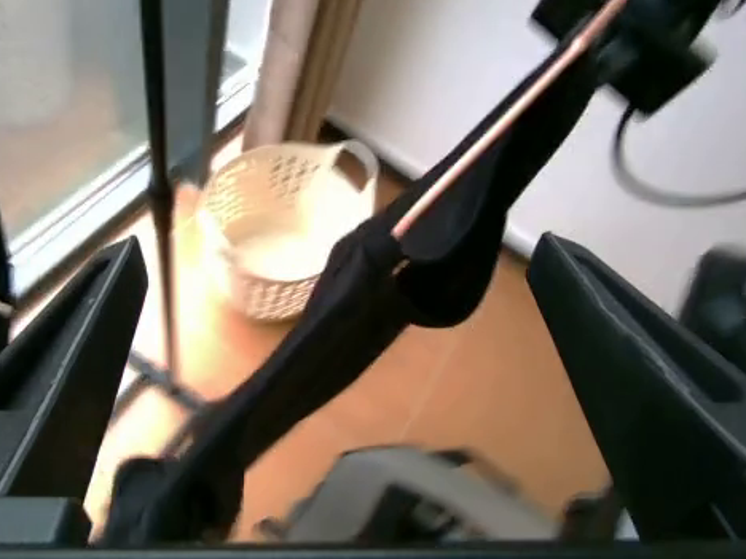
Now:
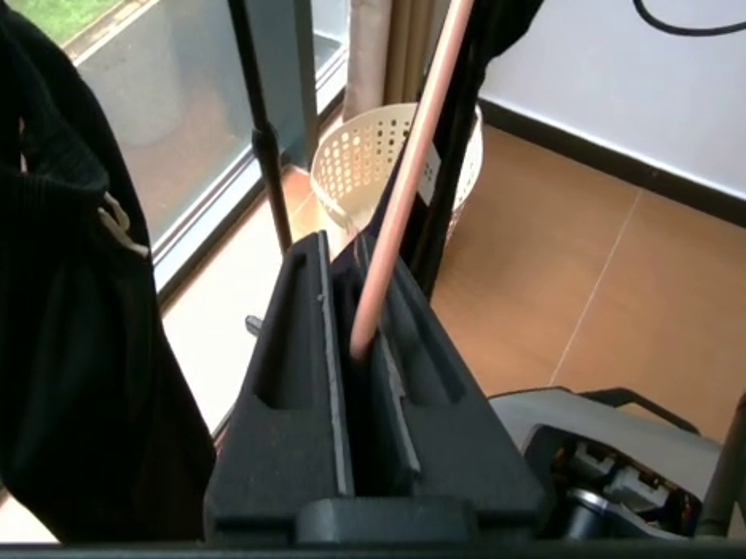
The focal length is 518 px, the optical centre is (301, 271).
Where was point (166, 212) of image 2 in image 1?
[33, 212]
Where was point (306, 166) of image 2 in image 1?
[198, 185]
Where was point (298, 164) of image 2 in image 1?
[190, 179]
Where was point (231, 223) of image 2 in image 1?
[107, 230]
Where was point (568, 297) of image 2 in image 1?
[427, 351]
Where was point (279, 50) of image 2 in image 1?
[187, 63]
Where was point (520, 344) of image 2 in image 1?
[379, 393]
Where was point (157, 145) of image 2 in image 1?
[32, 136]
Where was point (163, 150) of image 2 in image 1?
[39, 142]
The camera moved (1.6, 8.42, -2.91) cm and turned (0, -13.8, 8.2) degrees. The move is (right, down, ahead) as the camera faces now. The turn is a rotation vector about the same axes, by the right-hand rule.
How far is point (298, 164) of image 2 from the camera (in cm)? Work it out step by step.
In image 1: (190, 179)
Lens distortion: small
With the camera's turn undone = (190, 179) rotated by (0, 13.8, -8.2) degrees = (304, 189)
Disparity in y = 189 - 164 = 25 px
Pixels from centre = 189 - 271 = -82 px
Depth = (focal length * move down - pixels from centre * move ahead) / disparity = (518 * 8.42 - (-82) * (-2.91)) / 25 = (4361.56 - 238.62) / 25 = 4122.94 / 25 = 164.9 cm
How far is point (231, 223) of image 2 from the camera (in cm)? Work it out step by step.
In image 1: (107, 230)
Lens distortion: small
With the camera's turn undone = (107, 230) rotated by (0, 13.8, -8.2) degrees = (236, 250)
Disparity in y = 250 - 223 = 27 px
Pixels from centre = 250 - 271 = -21 px
Depth = (focal length * move down - pixels from centre * move ahead) / disparity = (518 * 8.42 - (-21) * (-2.91)) / 27 = (4361.56 - 61.11) / 27 = 4300.45 / 27 = 159.3 cm
